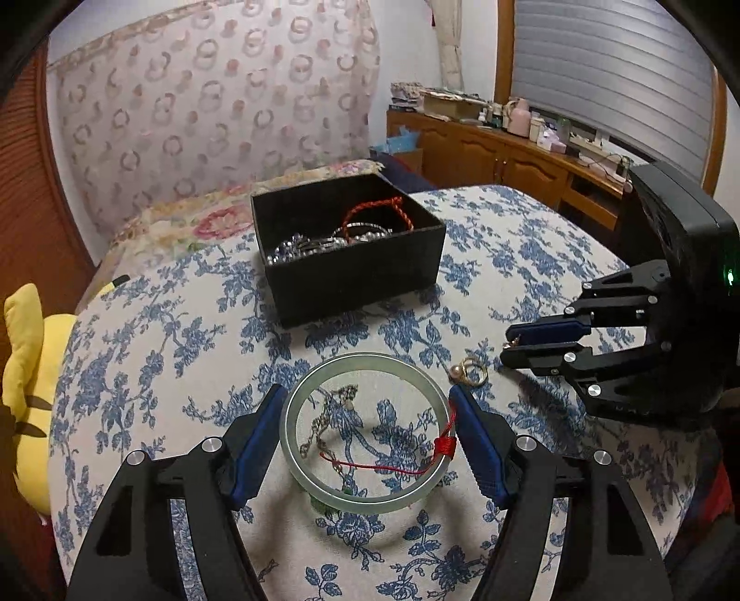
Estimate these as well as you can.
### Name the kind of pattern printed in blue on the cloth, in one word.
Floral

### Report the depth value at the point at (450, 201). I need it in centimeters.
roughly 35.3 cm

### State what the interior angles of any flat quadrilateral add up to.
They add up to 360 degrees.

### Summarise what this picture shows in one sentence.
A gripper holds a pale green bangle above a cloth-covered table with an open black box of jewellery, while another black gripper sits at the right.

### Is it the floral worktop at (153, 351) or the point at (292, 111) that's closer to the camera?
the floral worktop at (153, 351)

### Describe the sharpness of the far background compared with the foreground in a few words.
Softer and less detailed

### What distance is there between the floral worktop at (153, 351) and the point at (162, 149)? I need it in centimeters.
roughly 192.9 cm

